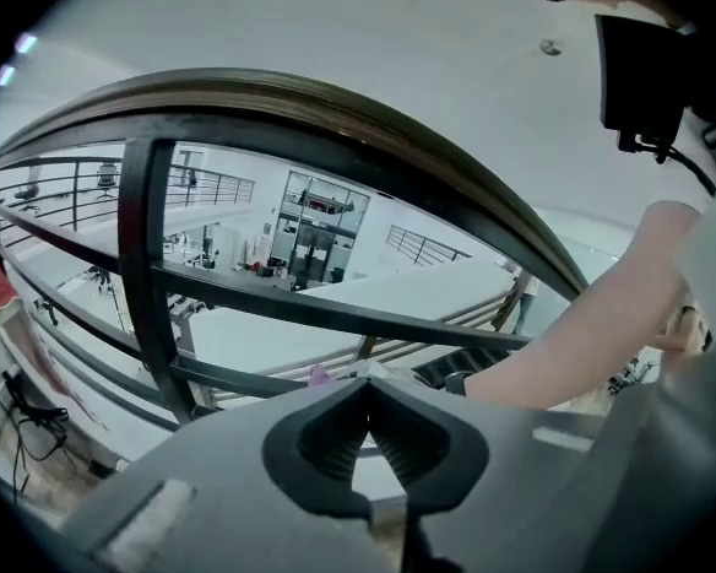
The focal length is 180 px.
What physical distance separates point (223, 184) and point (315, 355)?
530.2 cm

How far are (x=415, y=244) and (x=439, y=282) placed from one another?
3.722 metres

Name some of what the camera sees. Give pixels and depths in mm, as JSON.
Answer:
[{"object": "open hall", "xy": [299, 238], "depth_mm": 7374}]

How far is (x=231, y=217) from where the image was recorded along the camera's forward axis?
4891 mm

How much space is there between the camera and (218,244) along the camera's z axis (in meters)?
6.387

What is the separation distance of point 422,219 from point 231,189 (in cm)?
599.0

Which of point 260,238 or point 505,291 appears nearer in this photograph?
point 505,291

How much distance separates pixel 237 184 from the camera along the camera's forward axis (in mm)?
4827

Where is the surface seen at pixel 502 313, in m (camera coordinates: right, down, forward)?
(2.176, 0.407, 2.351)

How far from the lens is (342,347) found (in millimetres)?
2205

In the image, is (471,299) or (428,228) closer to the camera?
(471,299)

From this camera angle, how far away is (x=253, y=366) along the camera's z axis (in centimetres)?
211.8

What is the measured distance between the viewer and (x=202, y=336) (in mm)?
1855

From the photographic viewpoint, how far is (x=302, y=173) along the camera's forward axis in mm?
6381

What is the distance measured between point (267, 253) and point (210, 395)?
19.811 feet

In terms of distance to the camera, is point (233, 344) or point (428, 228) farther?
point (428, 228)

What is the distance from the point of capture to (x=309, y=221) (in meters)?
7.162

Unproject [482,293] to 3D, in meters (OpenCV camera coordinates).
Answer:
(1.629, 0.094, 2.143)
